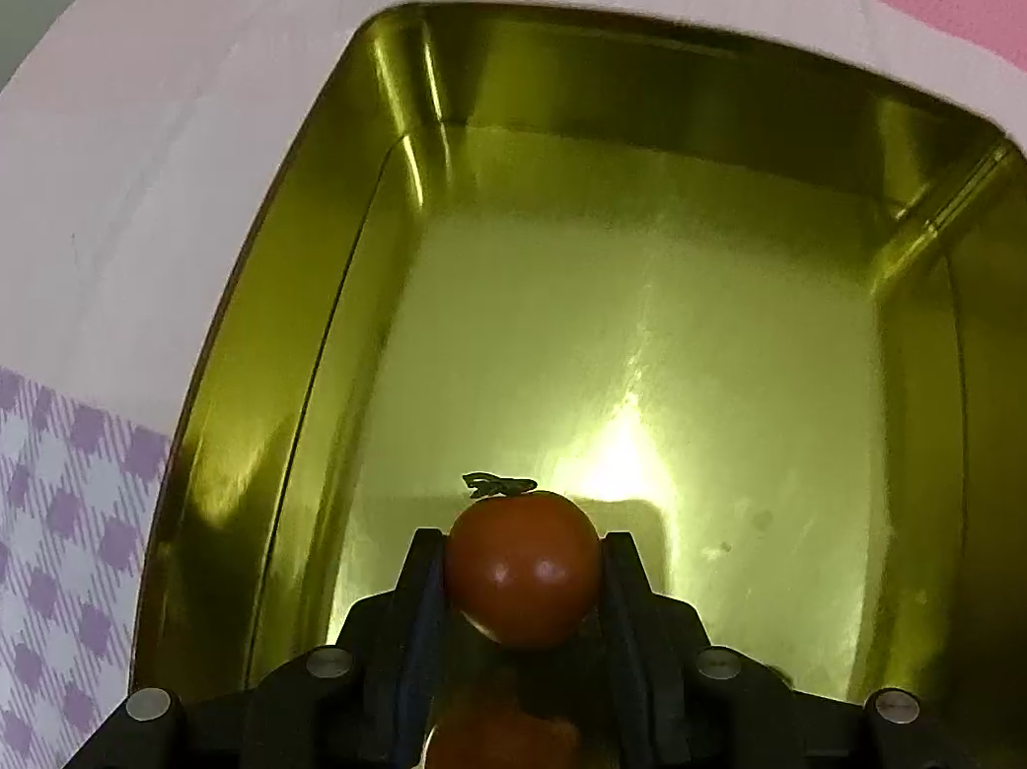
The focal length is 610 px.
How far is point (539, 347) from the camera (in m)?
0.146
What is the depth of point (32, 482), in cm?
14.0
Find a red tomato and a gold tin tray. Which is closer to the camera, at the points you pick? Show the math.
Red tomato: at (519, 556), depth ≈ 10.5 cm
Gold tin tray: at (744, 294), depth ≈ 14.8 cm
Depths: 10.5 < 14.8
Closer to the camera: red tomato
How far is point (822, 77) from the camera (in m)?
0.120
